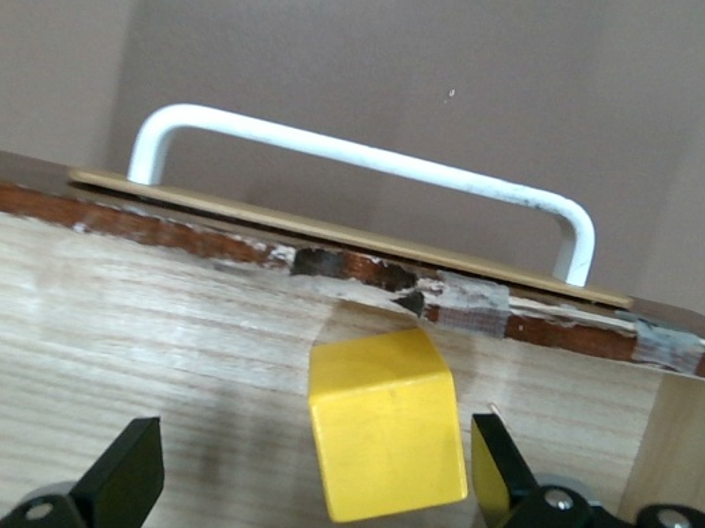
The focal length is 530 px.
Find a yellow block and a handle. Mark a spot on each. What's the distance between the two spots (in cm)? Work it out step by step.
Yellow block: pixel (383, 407), depth ≈ 17.1 cm
Handle: pixel (160, 126), depth ≈ 17.6 cm
Offset in the image plane ≈ 11.9 cm
Depth offset = 17.6 − 17.1 = 0.5 cm
Straight-line distance = √(offset in the image plane² + depth offset²) = √(11.9² + 0.5²) = 11.9 cm
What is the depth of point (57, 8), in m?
0.300
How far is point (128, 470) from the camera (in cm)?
12.6
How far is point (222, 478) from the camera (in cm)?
23.0
